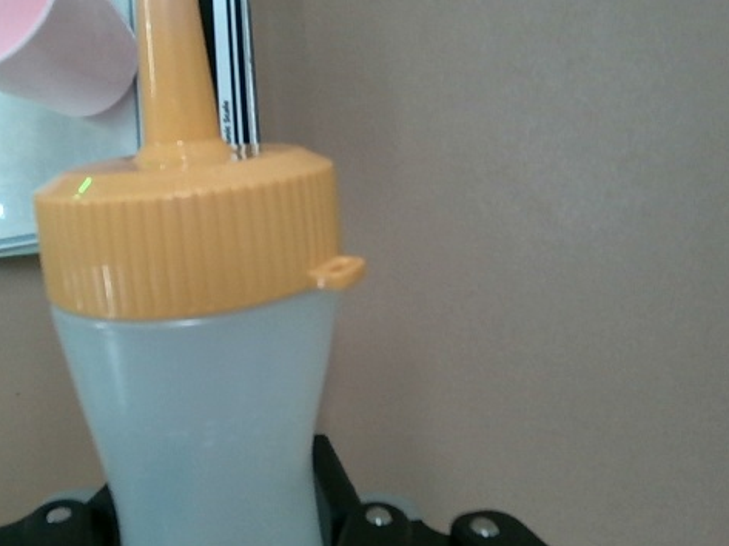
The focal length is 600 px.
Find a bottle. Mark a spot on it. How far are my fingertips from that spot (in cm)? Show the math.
Where the fingertips would meet: pixel (245, 465), depth ≈ 16.4 cm
Bottle: pixel (196, 269), depth ≈ 9.9 cm
Ahead = object depth - fingertip depth = 9.9 - 16.4 = -6.5 cm
Right of the fingertips ≈ -0.4 cm
Down from the fingertips ≈ -5.6 cm
Distance = sqrt(ahead^2 + right^2 + down^2) = sqrt((-6.5)^2 + (-0.4)^2 + (-5.6)^2) = 8.6 cm
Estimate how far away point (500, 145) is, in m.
0.282
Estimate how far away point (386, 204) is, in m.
0.295
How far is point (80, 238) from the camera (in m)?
0.099
